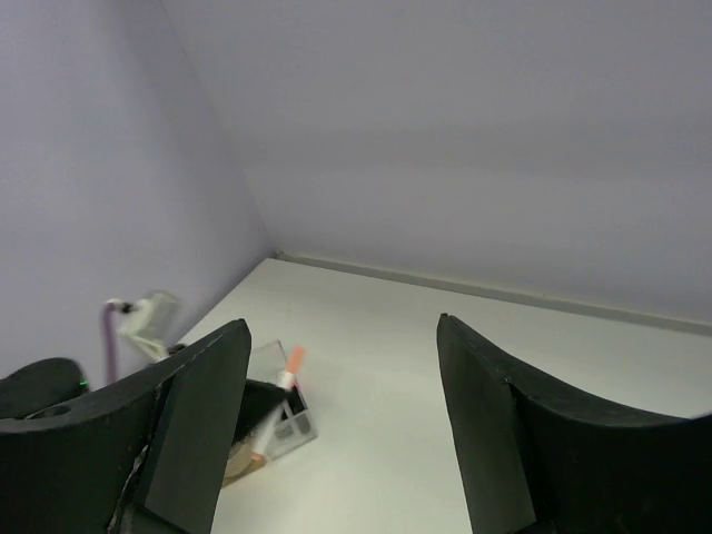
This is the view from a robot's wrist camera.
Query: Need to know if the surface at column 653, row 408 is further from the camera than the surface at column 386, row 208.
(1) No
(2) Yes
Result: 1
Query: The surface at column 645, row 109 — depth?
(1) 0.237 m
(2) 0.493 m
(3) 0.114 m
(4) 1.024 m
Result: 2
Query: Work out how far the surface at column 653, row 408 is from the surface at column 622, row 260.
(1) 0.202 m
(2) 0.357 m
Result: 1
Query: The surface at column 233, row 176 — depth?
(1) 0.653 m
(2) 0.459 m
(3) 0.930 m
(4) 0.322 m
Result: 3
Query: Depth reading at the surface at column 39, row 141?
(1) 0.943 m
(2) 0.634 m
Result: 2
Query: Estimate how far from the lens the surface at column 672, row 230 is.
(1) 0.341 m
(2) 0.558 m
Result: 2
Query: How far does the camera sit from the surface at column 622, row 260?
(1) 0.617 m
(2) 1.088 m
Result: 1
